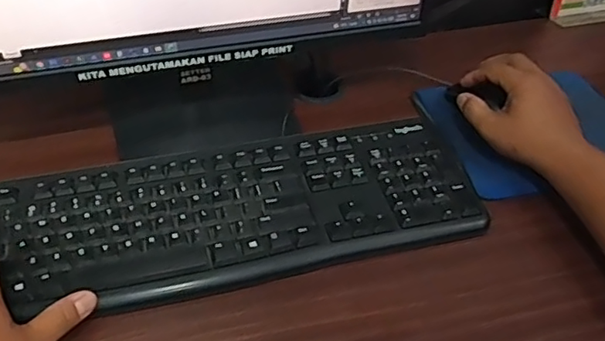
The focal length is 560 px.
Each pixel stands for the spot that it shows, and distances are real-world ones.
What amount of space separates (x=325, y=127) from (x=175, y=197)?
0.18 metres

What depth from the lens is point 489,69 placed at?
58.8cm

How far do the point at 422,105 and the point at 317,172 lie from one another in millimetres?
180

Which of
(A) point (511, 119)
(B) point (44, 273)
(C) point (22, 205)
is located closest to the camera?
(B) point (44, 273)

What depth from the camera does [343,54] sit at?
66.6 centimetres

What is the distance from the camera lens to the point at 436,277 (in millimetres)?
479

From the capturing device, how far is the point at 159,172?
51.8 centimetres

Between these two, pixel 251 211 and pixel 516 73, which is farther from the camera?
pixel 516 73

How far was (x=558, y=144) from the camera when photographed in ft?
1.74

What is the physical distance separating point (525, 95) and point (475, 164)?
0.265 feet

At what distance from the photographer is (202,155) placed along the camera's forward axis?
54.0 centimetres

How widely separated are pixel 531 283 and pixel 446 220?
0.08 m

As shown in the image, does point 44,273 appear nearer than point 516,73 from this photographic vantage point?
Yes

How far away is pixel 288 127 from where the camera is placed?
22.79 inches

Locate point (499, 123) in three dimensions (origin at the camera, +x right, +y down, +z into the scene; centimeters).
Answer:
(18.9, -4.6, 56.1)

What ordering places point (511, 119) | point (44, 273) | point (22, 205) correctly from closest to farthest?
point (44, 273) < point (22, 205) < point (511, 119)

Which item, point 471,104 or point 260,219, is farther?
point 471,104

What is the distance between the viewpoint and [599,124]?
2.118 ft

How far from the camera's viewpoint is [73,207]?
0.48m

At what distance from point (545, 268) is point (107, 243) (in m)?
0.37

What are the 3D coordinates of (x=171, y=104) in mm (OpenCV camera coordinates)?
(-144, -72, 600)

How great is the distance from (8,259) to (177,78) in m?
0.26

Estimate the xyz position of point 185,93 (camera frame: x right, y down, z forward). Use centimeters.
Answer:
(-13.0, -8.4, 60.7)
